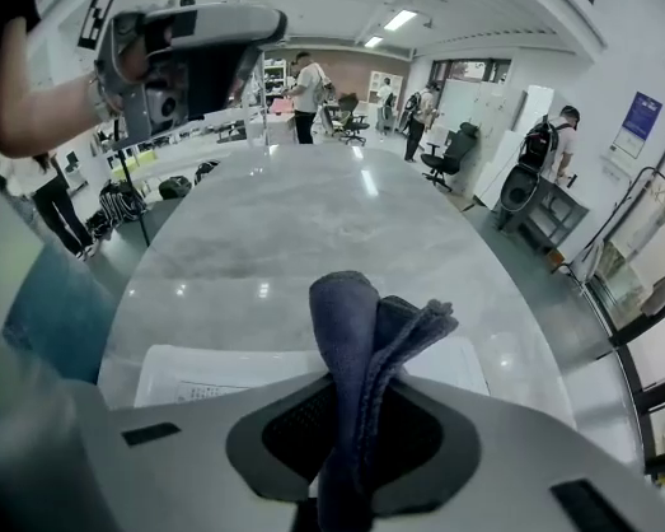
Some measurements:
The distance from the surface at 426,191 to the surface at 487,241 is 65 inches.
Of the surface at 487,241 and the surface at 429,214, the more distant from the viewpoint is the surface at 487,241.
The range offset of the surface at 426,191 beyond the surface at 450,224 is 4 inches.
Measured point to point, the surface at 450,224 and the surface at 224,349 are 18 inches apart.
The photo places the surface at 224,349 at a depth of 8 inches.
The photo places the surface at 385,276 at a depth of 11 inches.
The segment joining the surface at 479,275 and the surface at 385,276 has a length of 7 inches.
